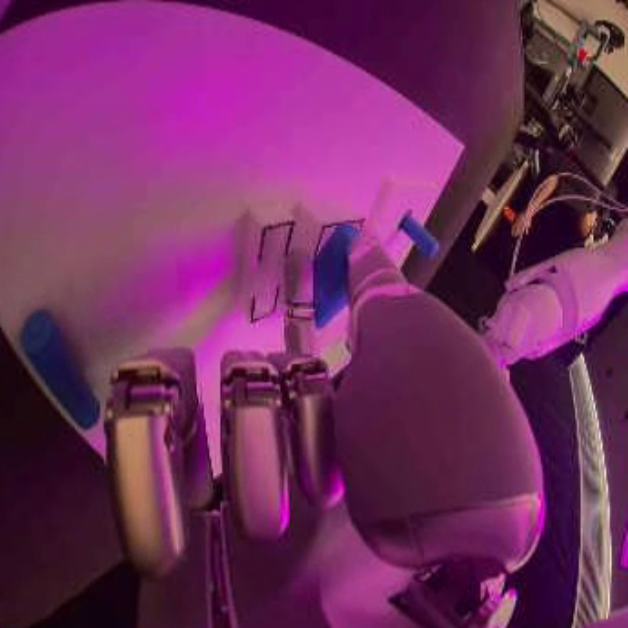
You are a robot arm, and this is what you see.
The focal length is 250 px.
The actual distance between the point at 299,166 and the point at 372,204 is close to 8.6cm.
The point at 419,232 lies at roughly 21.7cm from the camera.
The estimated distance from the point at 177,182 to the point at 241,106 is 3.3cm.
